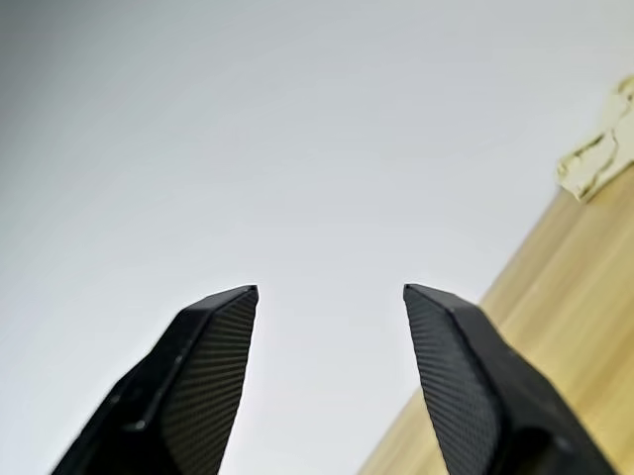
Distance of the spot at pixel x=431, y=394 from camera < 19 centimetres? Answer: yes
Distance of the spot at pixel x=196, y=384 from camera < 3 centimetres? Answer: no
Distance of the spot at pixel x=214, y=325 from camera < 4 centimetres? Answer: no
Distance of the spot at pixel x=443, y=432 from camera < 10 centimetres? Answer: yes
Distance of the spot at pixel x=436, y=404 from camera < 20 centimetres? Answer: yes
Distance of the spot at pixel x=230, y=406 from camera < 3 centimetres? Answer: no
